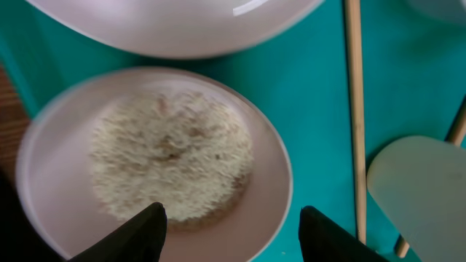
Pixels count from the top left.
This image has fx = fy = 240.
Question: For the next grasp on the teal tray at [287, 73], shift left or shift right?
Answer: Right

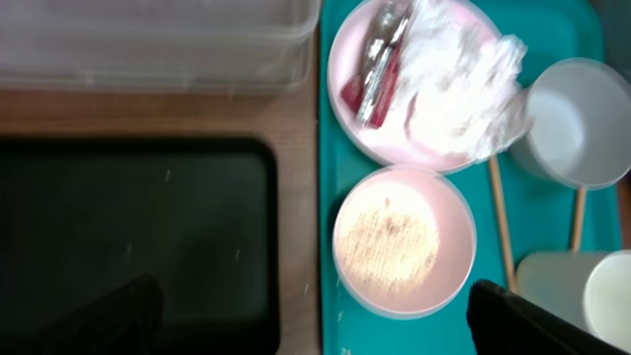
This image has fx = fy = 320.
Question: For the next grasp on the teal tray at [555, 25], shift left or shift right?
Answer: Right

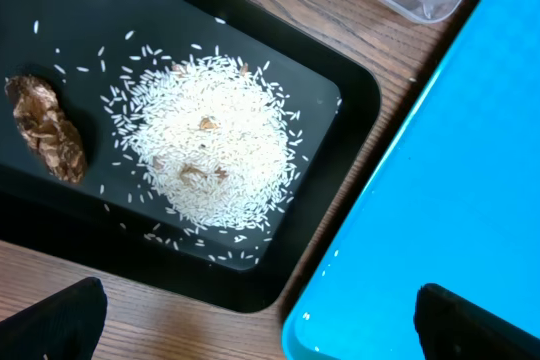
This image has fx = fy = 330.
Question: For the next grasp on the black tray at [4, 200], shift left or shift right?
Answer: Left

